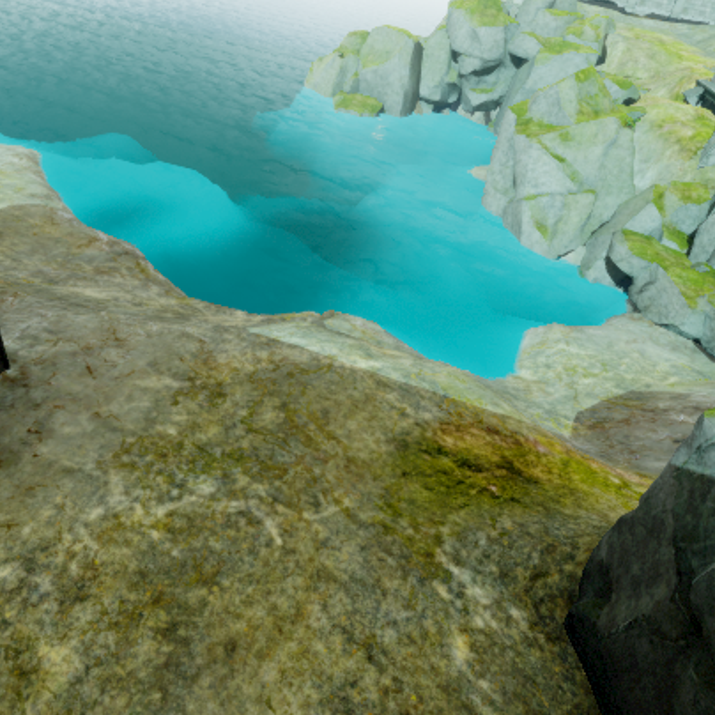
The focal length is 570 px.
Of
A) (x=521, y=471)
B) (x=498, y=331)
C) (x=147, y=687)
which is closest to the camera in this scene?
(x=147, y=687)

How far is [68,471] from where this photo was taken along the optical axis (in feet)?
26.7

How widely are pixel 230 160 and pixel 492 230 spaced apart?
36.5 m

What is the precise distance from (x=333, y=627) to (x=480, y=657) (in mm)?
1839

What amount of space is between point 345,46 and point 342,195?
49.2 feet

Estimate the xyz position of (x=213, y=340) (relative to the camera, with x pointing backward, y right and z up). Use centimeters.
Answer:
(-1167, -307, 39)

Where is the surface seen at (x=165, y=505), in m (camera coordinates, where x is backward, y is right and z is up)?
(-8.19, -2.80, -2.09)

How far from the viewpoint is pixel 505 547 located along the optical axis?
8.77 metres

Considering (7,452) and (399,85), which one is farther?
(399,85)

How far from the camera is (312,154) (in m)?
40.7

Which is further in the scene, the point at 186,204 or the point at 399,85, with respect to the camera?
the point at 399,85

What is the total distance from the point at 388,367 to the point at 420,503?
133 inches

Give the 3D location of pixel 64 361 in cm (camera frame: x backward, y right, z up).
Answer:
(-1003, -545, -6)

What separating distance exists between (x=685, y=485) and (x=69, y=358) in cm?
963

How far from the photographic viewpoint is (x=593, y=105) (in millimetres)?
27189

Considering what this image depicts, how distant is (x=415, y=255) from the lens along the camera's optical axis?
28.9 metres

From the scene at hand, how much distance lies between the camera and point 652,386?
18.3 metres

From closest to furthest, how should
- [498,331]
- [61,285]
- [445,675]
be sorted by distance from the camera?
1. [445,675]
2. [61,285]
3. [498,331]

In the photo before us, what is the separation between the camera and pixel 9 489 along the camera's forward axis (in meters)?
7.69

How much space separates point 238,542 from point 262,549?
36cm

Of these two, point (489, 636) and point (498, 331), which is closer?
point (489, 636)

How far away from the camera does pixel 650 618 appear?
6.47 metres

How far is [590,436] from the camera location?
16.0 m
